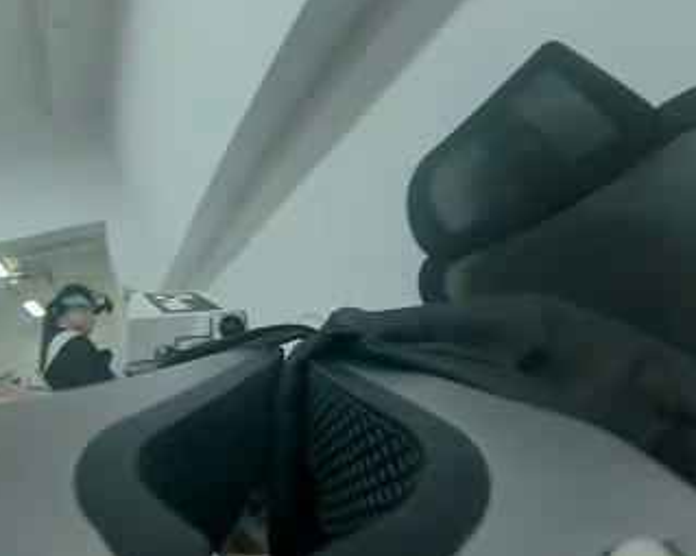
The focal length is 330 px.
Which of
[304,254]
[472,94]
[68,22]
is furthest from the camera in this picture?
[68,22]

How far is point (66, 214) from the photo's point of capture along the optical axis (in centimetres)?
164.0

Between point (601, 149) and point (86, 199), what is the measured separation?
2490 mm

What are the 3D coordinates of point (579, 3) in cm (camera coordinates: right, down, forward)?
(35.0, -35.9, 32.2)

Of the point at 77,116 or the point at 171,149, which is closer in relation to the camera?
the point at 171,149

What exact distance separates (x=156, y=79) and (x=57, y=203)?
1.345 m

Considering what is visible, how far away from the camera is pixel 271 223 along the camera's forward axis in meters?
1.019

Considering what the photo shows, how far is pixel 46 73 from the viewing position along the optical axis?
1282 mm

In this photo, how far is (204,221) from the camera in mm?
1134

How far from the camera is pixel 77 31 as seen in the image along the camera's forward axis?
1.173m

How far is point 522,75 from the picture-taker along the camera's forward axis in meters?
0.364

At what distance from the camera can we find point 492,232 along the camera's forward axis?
479 millimetres

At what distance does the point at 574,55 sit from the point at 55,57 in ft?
8.151

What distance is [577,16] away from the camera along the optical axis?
33.4 centimetres

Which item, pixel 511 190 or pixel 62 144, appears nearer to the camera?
pixel 511 190

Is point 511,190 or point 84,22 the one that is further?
point 84,22

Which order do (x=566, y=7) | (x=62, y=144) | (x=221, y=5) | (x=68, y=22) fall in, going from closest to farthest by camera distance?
(x=566, y=7) → (x=221, y=5) → (x=68, y=22) → (x=62, y=144)

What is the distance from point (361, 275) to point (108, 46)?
2.152 m

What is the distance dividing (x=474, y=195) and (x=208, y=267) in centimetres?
135.9

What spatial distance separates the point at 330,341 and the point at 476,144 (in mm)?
454

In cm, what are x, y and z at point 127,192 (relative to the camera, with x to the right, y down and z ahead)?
(-142.5, -49.9, 179.3)

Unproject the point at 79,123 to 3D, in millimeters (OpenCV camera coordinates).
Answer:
(-1949, -1042, 1731)

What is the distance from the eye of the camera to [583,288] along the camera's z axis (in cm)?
41.0
